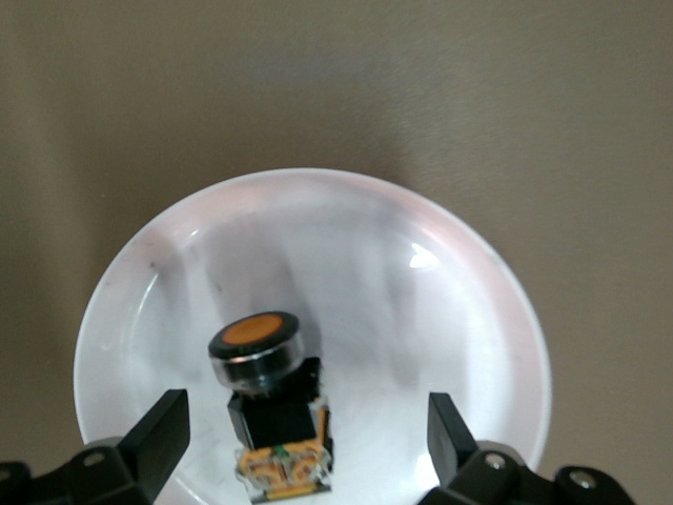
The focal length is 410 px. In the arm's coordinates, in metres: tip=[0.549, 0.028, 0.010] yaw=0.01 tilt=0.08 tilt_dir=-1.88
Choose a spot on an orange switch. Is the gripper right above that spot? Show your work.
Orange switch: pixel (267, 405)
Spot straight below the gripper: (312, 402)
Error right in the image ≈ -0.015 m
Error up in the image ≈ 0.008 m
Image right, in the arm's axes = (cos(yaw), sin(yaw)) = (cos(0.01), sin(0.01)) = (1.000, 0.010)
Image up, in the arm's axes = (-sin(yaw), cos(yaw)) = (-0.010, 1.000)
Move = error right · image right + error up · image up = -0.015 · (1.000, 0.010) + 0.008 · (-0.010, 1.000) = (-0.015, 0.008) m
Target = tip + move = (0.549, 0.028) + (-0.015, 0.008) = (0.534, 0.036) m
Distance to move = √((-0.015)² + 0.008²) = 0.017 m
Lined up (within 0.02 m)? 0.017 < 0.02, so yes
